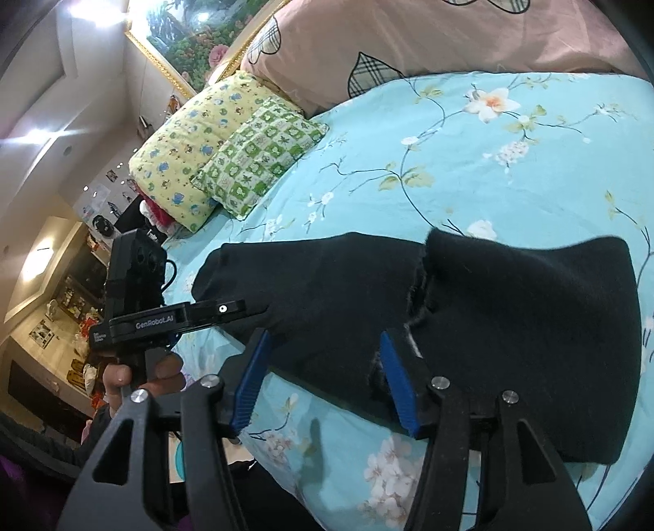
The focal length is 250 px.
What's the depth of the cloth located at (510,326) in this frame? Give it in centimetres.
approx. 11.9cm
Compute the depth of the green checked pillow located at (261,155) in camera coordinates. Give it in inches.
approx. 22.8in
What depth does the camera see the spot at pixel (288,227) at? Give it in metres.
approx. 0.415m
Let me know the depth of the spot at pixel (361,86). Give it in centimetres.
approx. 51.1cm
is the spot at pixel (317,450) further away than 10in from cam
no
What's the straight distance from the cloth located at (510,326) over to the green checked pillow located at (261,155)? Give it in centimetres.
approx. 62.6cm
